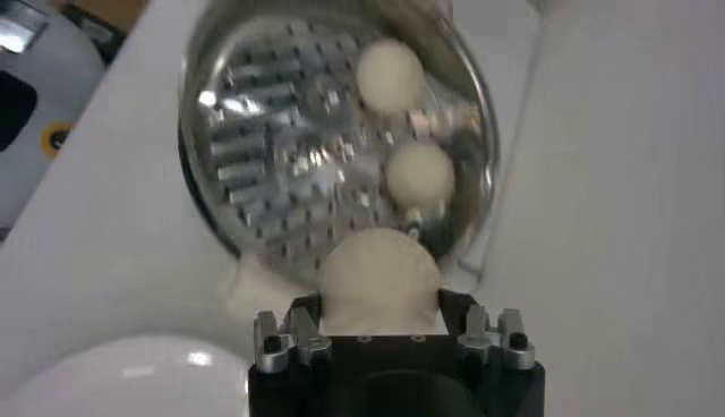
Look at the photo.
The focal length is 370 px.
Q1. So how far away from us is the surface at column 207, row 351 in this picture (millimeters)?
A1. 434 millimeters.

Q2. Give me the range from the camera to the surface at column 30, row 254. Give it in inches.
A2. 15.1 inches.

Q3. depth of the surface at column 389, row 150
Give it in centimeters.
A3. 40.7 centimeters.

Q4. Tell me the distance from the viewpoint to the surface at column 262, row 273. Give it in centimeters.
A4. 30.5 centimeters.

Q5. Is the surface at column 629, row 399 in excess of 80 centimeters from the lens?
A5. No.

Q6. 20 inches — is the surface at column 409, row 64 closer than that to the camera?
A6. Yes.

